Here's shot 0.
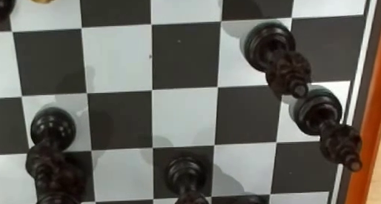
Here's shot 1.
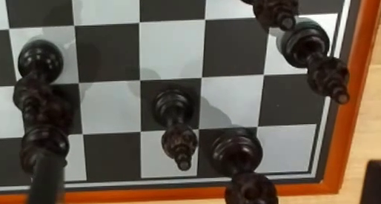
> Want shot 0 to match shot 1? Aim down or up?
Down.
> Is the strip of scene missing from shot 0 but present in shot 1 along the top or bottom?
Bottom.
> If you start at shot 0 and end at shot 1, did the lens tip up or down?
Down.
